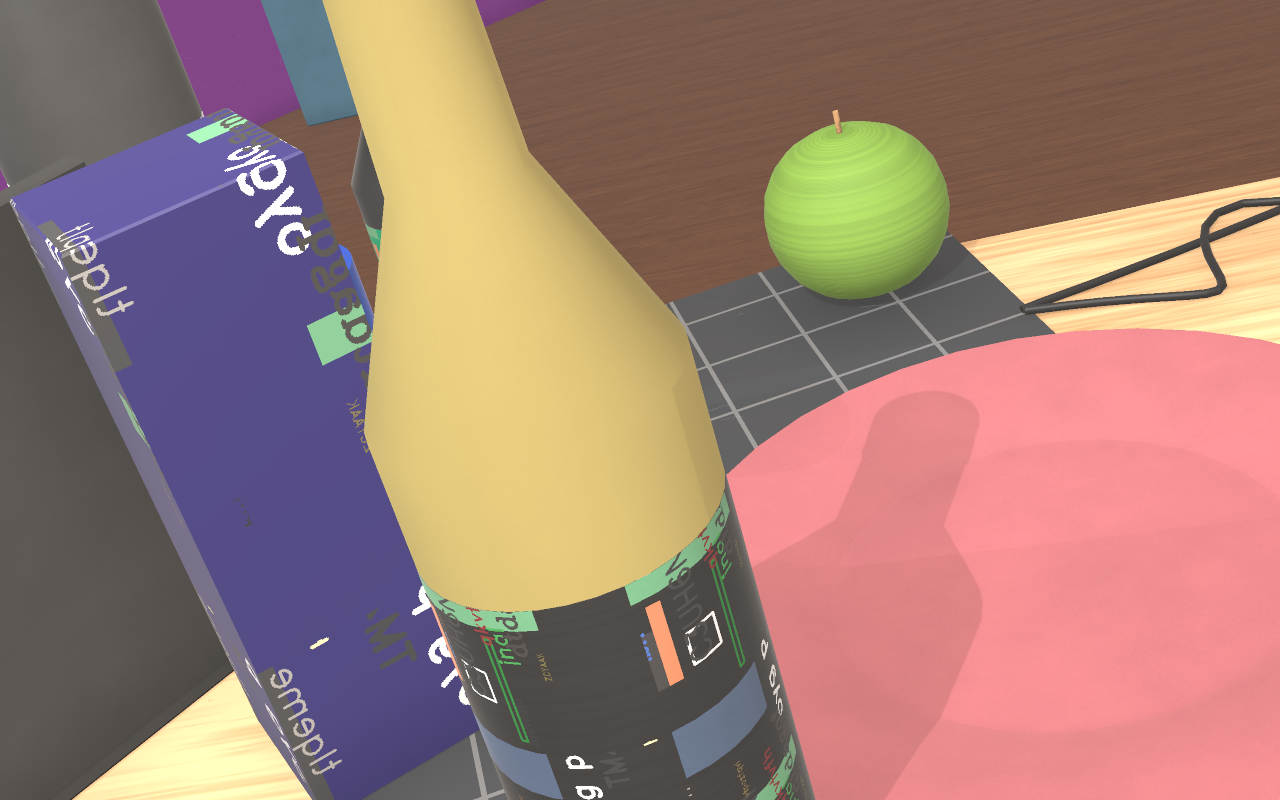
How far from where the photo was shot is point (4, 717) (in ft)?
1.865

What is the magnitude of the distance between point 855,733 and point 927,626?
0.196 feet

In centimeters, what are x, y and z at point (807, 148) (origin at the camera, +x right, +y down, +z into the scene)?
(7.4, -11.0, 74.4)

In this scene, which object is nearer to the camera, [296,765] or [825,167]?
[296,765]

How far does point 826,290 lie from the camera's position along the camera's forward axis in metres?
0.752

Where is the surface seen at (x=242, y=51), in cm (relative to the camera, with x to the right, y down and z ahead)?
(-92.4, -81.0, 393.8)

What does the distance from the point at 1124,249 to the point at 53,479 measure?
46.1 cm

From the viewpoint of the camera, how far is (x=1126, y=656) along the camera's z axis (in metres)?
0.521

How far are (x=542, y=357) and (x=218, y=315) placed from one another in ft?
0.553

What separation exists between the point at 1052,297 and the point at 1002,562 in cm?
18.5

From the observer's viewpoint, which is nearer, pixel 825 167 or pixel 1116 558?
pixel 1116 558

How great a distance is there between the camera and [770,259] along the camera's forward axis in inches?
106.34

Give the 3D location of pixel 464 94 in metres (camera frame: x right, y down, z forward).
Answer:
(-0.035, -0.061, 0.336)

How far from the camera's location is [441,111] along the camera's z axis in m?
0.335

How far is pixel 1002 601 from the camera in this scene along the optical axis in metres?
0.559

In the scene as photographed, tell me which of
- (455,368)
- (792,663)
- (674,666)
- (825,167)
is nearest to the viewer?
(455,368)

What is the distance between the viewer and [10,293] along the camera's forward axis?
0.524m

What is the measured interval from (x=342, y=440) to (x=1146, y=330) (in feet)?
1.050

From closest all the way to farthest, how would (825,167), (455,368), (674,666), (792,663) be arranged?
(455,368) → (674,666) → (792,663) → (825,167)

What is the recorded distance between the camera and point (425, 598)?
0.548 m

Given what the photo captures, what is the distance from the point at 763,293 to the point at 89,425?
34.6cm

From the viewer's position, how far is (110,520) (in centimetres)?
57.9
